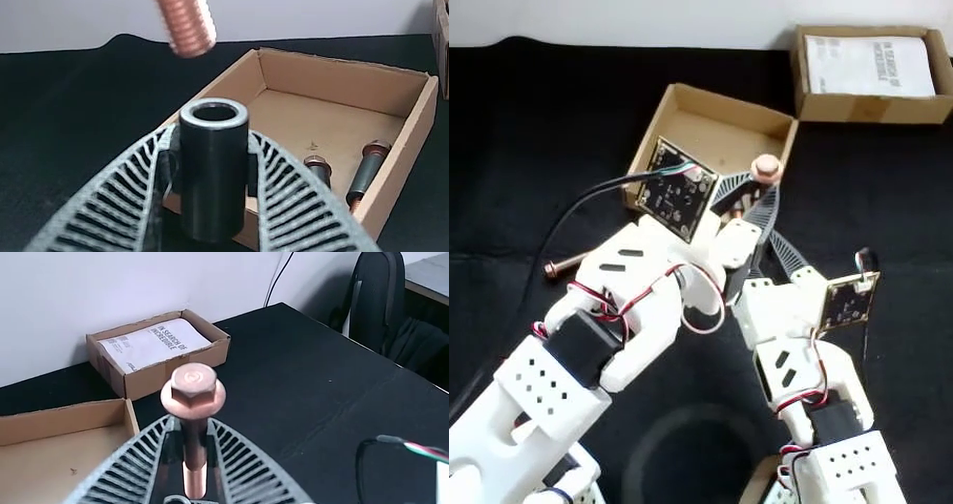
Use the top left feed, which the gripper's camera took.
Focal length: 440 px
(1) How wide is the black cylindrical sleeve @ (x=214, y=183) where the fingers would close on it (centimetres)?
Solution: ~2.0 cm
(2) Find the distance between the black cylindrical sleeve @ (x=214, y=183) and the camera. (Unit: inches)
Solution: ~4.8 in
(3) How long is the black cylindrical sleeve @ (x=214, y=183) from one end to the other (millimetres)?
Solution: ~42 mm
